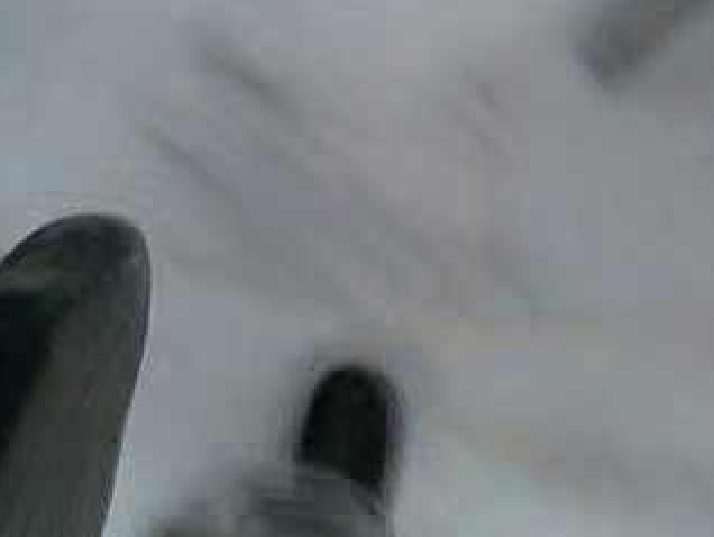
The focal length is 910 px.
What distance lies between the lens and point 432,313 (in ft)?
2.228

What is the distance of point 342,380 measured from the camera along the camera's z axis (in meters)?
0.675

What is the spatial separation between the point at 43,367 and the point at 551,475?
637 mm

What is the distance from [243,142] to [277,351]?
16.2 cm

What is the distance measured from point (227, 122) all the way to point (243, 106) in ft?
0.057

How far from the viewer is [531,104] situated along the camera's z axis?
69.5 centimetres

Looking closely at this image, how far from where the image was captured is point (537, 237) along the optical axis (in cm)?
68.3

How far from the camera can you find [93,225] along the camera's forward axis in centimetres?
9.4

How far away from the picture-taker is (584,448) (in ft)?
2.197

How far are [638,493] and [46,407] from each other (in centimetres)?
65.3

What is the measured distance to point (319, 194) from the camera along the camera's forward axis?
0.690 meters

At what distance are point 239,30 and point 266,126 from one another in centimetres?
8.6

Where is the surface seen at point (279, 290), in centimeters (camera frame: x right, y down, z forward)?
(-5.9, 1.5, 68.4)

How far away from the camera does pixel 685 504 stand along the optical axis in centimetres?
66.5

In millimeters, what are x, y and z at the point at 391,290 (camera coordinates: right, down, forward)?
(24, 15, 682)

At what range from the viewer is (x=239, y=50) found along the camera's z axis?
2.332ft

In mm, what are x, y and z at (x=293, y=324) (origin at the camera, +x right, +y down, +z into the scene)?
(-49, 40, 681)
